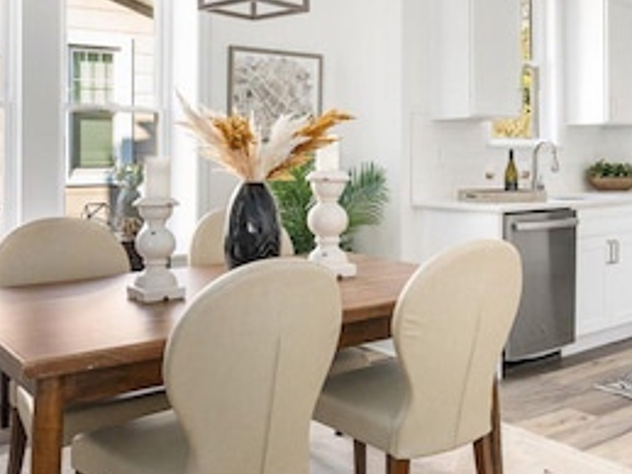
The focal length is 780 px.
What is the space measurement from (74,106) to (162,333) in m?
2.55

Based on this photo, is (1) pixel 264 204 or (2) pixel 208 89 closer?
(1) pixel 264 204

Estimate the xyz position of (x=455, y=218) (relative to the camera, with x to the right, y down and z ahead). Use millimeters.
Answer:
(782, -111, 4373)

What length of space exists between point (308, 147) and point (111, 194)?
2.17m

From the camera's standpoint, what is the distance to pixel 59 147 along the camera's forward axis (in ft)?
13.0

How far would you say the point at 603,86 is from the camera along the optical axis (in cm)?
514

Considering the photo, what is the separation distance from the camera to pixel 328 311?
1.81m

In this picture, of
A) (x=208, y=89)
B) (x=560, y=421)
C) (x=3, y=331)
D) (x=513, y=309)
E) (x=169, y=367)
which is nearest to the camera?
(x=169, y=367)

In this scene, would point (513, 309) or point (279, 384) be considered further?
point (513, 309)

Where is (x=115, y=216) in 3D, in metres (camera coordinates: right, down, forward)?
(-1.07, -0.12, 4.23)

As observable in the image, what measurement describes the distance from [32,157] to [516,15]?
2.86 metres

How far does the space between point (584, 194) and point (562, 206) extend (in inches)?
50.9

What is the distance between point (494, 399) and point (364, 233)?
2.35 m

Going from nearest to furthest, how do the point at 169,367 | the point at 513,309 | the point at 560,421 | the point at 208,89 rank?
the point at 169,367 → the point at 513,309 → the point at 560,421 → the point at 208,89

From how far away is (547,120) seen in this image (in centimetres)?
531

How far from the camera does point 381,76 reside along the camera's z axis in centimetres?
452

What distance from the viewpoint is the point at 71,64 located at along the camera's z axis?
406cm

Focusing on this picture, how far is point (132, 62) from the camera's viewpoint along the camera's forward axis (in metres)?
4.29

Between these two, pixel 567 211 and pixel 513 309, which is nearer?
pixel 513 309

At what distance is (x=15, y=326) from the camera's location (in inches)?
76.5

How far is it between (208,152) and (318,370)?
0.80 metres

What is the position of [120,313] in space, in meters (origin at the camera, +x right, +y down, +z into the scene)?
(-0.51, 0.20, 2.08)

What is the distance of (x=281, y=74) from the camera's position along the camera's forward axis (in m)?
4.55
